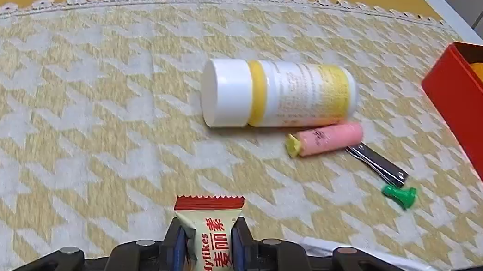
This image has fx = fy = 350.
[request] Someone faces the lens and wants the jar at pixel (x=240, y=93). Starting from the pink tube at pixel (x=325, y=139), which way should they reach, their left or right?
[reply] right
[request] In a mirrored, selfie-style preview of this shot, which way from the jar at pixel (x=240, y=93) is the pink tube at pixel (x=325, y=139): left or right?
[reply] left
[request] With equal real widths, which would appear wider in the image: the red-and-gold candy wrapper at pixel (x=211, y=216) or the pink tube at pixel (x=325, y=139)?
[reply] the red-and-gold candy wrapper
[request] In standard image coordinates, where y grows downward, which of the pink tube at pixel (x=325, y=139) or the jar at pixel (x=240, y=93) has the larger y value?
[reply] the pink tube
